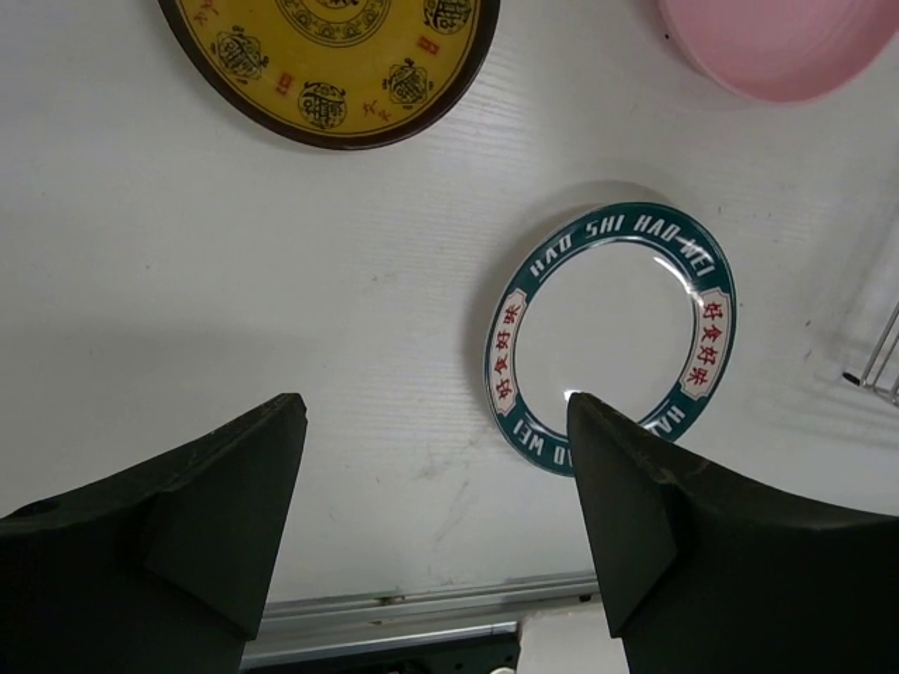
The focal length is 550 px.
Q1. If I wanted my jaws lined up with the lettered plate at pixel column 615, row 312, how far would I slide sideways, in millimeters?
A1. Approximately 108 millimeters to the right.

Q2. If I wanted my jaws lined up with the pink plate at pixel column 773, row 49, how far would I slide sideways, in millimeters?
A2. Approximately 199 millimeters to the right.

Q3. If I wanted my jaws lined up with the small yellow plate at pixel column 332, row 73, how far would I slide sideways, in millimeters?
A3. Approximately 50 millimeters to the left.

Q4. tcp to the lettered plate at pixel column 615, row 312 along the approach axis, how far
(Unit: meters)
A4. Roughly 0.151 meters ahead of the tips.

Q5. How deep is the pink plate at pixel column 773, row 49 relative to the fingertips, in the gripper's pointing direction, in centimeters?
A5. Approximately 26.1 centimeters.

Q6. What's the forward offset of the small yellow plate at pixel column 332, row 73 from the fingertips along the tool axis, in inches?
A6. About 7.0 inches, forward only.

